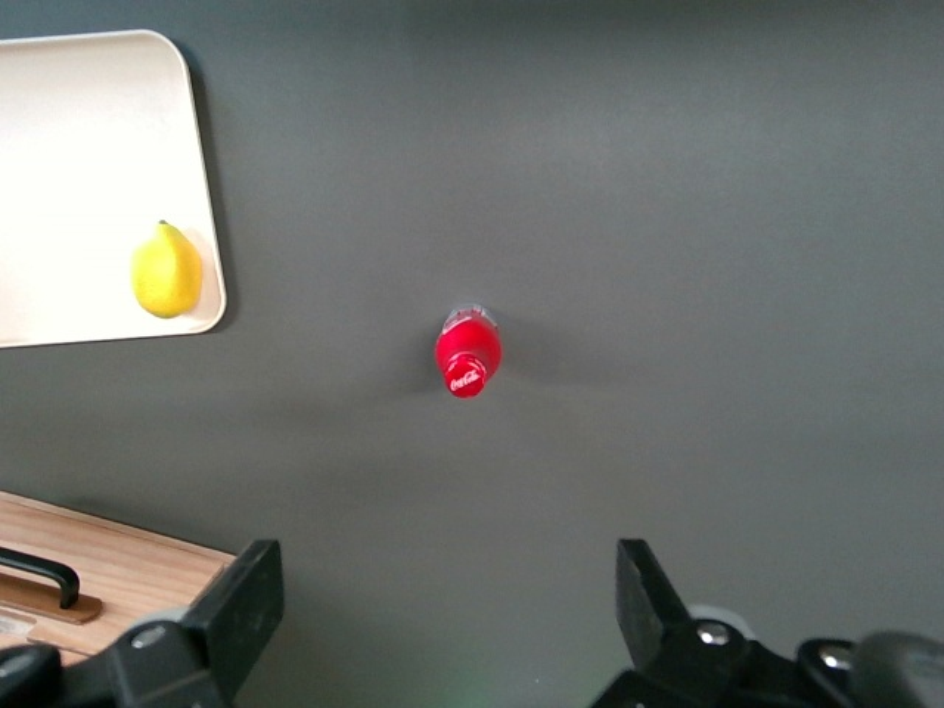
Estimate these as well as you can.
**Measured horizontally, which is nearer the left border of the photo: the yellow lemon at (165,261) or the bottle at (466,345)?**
the yellow lemon

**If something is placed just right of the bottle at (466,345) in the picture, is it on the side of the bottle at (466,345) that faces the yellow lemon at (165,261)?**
no

